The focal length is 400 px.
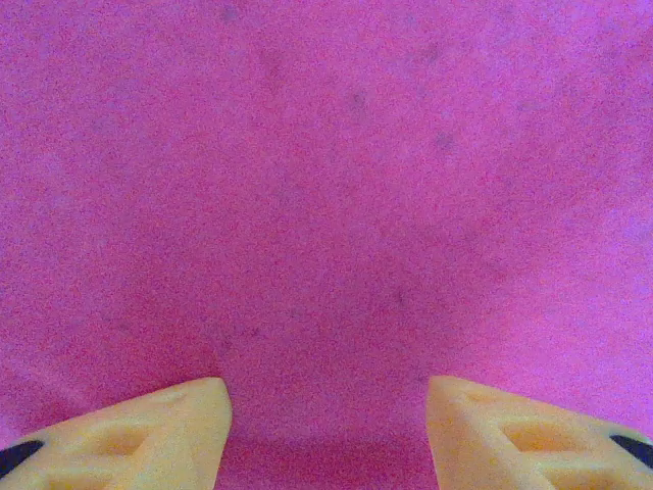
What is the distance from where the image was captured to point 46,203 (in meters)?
0.072

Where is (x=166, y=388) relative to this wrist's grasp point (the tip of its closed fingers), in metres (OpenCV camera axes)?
(-0.033, -0.006, -0.010)

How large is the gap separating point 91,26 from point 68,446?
6.8 centimetres

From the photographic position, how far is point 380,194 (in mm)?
82

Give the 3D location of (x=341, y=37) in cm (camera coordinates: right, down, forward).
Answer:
(0.4, -3.7, 7.1)

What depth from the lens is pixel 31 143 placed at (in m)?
0.069

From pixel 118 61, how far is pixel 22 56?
1.4 cm

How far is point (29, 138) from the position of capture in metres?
0.068

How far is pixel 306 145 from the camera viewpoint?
0.252ft

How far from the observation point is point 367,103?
7.5 cm

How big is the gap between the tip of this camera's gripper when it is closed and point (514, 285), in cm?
5.2

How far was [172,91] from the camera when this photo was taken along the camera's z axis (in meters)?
0.071

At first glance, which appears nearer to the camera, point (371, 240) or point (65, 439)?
point (65, 439)

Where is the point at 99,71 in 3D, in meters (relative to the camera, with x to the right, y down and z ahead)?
(-0.037, -0.029, 0.067)

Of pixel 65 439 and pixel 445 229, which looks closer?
pixel 65 439

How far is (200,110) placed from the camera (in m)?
0.073

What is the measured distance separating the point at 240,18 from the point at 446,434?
87mm

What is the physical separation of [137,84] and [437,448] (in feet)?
0.306

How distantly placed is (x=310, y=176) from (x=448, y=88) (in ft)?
0.102

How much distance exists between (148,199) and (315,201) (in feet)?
0.105

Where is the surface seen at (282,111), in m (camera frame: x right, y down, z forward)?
(-0.007, -0.025, 0.075)

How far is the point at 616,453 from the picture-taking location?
59 millimetres

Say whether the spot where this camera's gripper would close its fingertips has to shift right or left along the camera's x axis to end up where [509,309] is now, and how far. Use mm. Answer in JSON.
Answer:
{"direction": "right", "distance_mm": 45}
